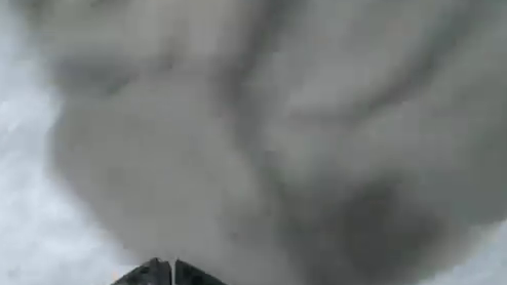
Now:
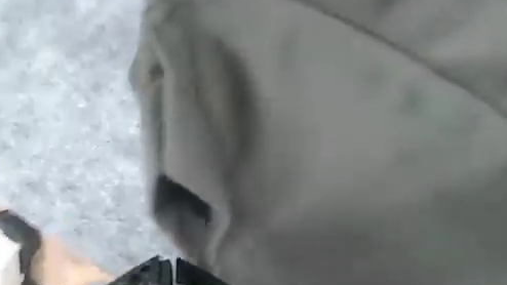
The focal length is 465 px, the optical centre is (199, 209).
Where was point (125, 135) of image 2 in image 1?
[55, 211]
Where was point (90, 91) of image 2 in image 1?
[18, 180]
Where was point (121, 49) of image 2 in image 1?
[36, 143]
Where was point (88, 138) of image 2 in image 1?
[25, 219]
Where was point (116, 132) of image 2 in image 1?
[47, 210]
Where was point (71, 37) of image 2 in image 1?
out of view
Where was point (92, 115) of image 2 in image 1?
[24, 199]
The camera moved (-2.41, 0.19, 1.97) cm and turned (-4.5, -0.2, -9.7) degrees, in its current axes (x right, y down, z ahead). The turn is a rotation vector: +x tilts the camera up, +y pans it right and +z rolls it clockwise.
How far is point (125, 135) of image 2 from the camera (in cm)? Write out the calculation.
Match in image 1: (55, 211)
Lens distortion: small
With the camera's turn undone = (55, 211) rotated by (4.5, 0.2, 9.7) degrees = (61, 150)
Parallax in x = 61 - 125 = -64 px
Pixels from centre = 61 - 199 = -138 px
Depth = (focal length * move right - pixels from centre * move ahead) / parallax = (465 * (-2.41) - (-138) * 1.97) / (-64) = (-1120.65 - (-271.86)) / (-64) = -848.79 / (-64) = 13.3 cm
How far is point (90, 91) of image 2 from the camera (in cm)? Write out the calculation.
Match in image 1: (18, 180)
Lens distortion: small
With the camera's turn undone = (18, 180) rotated by (4.5, 0.2, 9.7) degrees = (29, 113)
Parallax in x = 29 - 90 = -61 px
Pixels from centre = 29 - 199 = -170 px
Depth = (focal length * move right - pixels from centre * move ahead) / parallax = (465 * (-2.41) - (-170) * 1.97) / (-61) = (-1120.65 - (-334.9)) / (-61) = -785.75 / (-61) = 12.9 cm
